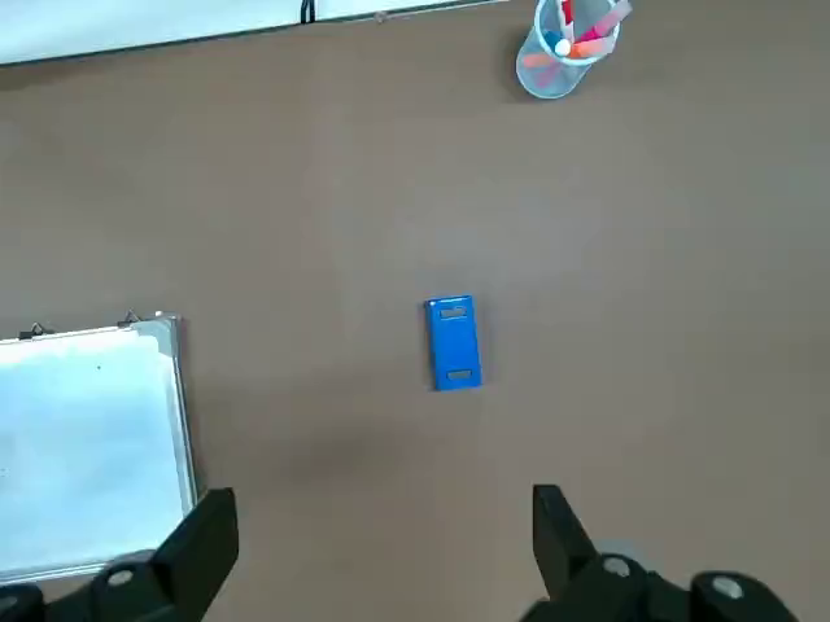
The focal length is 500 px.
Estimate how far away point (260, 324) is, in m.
0.616
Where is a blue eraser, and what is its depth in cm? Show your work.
Pixel: (450, 316)
Edge pixels: (448, 297), (458, 388)
Span in the image = √((458 − 448)² + (388 − 297)²) = 92 px
True span ≈ 10.8 cm
Depth = focal length × true span / span in the image = 500 × 10.8 / 92 = 58.7 cm
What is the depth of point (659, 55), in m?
0.618
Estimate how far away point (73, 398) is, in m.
0.603
